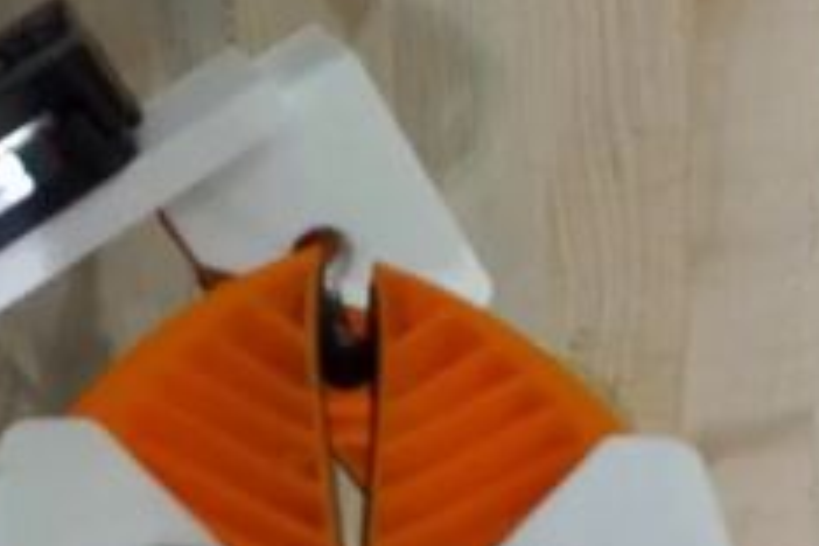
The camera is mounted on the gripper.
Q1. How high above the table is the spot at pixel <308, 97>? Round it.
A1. 7in

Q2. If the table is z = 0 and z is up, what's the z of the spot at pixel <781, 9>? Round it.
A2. 0in

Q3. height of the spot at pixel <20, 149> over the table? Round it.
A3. 7in

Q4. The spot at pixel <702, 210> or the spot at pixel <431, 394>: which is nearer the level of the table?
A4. The spot at pixel <702, 210>

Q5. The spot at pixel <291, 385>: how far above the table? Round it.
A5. 10in

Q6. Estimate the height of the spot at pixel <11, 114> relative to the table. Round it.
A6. 7in

